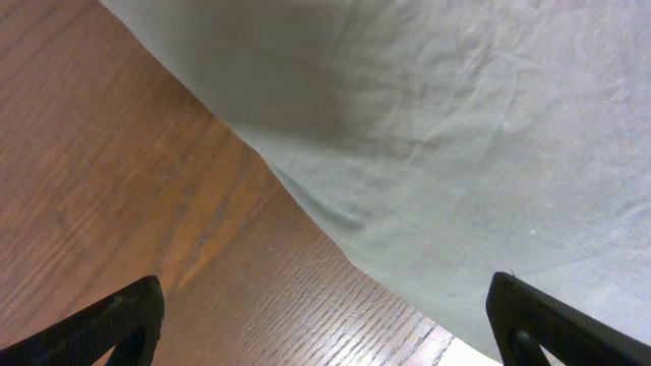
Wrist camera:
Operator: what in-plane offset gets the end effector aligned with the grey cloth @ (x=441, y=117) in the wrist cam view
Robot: 6.6 centimeters right and 2.7 centimeters up in the gripper's own frame.
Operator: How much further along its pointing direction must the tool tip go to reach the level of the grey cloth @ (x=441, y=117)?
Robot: I'd say 11.2 centimeters.
